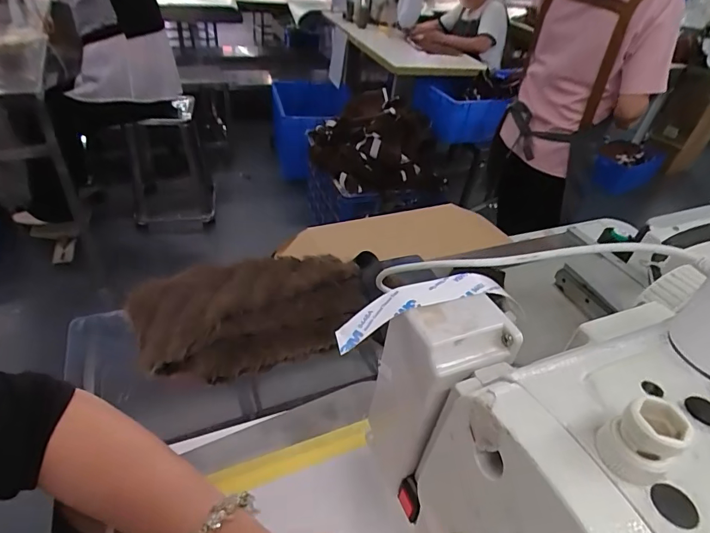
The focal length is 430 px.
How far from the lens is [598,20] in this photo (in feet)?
3.818

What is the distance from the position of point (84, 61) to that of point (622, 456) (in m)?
2.002

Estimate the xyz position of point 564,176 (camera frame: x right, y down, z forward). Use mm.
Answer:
(660, -284, 1341)

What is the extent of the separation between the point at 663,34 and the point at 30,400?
4.618 feet

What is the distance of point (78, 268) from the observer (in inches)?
71.47

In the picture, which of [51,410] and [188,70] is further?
[188,70]

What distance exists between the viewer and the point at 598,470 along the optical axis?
13.2 cm

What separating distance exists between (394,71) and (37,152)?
58.87 inches

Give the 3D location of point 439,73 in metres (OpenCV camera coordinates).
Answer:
(0.410, -0.934, 2.059)

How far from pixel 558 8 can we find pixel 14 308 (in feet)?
6.883

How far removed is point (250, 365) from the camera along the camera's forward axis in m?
0.449

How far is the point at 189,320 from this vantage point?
443 millimetres

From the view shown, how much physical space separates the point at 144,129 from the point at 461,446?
82.57 inches

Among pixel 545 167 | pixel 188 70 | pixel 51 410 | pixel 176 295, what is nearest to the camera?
pixel 51 410

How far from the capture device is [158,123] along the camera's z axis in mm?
1781

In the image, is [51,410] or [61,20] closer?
[51,410]

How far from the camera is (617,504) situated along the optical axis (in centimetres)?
12.5

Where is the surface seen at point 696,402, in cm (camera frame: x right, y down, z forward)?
(12.5, 5.0, 15.5)

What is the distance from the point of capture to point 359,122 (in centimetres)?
179.4

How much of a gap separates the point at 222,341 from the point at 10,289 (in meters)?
1.697

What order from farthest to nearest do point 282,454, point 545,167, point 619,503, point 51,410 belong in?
1. point 545,167
2. point 282,454
3. point 51,410
4. point 619,503

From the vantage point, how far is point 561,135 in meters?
1.274

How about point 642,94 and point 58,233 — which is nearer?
point 642,94
